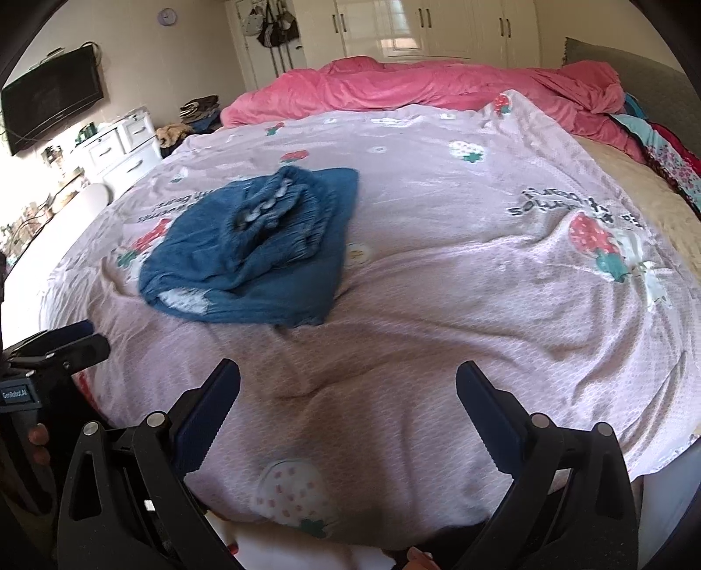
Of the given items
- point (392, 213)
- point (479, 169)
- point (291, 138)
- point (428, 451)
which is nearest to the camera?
point (428, 451)

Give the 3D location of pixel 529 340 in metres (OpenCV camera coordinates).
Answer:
(0.113, 0.032, 0.138)

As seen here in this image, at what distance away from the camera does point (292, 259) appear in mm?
197

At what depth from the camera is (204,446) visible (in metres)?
0.070

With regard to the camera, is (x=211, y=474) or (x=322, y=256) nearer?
(x=211, y=474)

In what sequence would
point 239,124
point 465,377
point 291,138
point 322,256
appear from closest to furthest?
point 465,377
point 322,256
point 291,138
point 239,124

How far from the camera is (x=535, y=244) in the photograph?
0.196 meters

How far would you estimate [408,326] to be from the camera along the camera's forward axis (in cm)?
16.2

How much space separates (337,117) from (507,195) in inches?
19.08

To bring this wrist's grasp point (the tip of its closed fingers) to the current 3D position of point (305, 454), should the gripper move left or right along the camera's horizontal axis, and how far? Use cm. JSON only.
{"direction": "left", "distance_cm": 2.5}

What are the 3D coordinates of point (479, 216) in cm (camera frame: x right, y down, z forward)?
(13.6, -7.5, 24.8)

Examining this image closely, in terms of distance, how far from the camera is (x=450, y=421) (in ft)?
0.403

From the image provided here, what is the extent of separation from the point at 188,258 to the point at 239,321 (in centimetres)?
6.6

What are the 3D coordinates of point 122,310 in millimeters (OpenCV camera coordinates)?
(-260, 24, 226)

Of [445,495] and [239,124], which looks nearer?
[445,495]

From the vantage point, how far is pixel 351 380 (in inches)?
5.69

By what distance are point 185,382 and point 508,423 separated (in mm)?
201

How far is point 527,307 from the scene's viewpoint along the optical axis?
0.158 meters

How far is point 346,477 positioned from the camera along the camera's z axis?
118mm

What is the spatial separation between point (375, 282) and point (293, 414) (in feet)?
0.348

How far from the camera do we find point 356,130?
0.504 metres

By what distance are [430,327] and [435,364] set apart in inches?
1.04

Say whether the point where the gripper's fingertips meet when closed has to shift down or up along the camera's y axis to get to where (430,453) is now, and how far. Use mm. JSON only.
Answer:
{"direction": "down", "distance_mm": 49}

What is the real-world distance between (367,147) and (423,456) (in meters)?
0.450

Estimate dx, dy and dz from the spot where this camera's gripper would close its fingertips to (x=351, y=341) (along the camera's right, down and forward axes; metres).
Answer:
(0.001, -0.004, 0.032)

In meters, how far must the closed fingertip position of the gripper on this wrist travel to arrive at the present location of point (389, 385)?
0.028

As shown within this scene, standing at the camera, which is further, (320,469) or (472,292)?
(472,292)
